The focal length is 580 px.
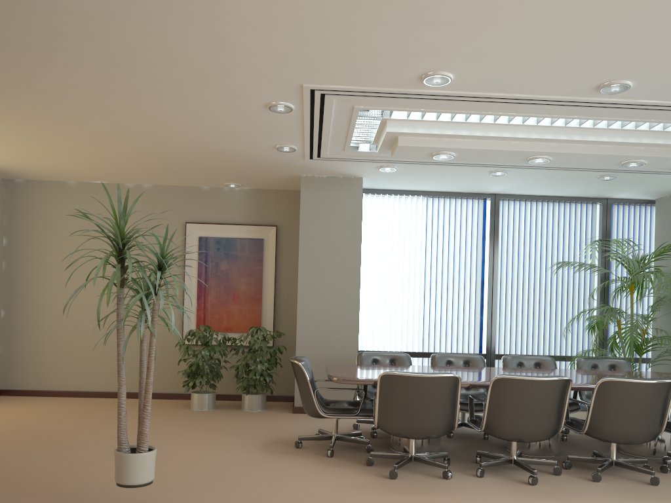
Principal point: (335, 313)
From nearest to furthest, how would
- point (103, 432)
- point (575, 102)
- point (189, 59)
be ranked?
point (189, 59), point (575, 102), point (103, 432)

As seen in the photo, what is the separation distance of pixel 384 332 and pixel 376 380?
3.30 metres

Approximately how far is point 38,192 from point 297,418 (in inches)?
193

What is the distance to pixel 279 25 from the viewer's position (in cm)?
353

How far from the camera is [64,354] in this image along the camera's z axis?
815cm

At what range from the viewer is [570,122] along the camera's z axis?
5132mm

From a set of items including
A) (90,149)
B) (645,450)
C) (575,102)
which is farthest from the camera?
(90,149)

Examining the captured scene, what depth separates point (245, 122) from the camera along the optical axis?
536 centimetres

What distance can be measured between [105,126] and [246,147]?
1.41 meters

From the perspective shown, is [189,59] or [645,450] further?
[645,450]

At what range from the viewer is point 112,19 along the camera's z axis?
11.5 feet

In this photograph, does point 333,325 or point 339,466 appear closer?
point 339,466

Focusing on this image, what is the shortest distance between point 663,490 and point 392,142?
12.3ft

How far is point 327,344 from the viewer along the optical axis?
291 inches

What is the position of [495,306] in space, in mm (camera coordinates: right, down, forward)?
(2250, -86, 8148)

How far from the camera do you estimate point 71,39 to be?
3795mm

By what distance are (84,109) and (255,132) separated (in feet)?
5.04

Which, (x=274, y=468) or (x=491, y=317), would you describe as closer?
(x=274, y=468)

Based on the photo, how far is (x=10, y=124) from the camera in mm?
5641

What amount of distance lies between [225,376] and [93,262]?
2.45 meters

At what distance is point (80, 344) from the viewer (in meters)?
8.15

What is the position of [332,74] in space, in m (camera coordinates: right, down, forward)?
(-0.02, -1.75, 4.24)

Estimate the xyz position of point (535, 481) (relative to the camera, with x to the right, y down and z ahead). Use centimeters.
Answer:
(155, 131, 449)
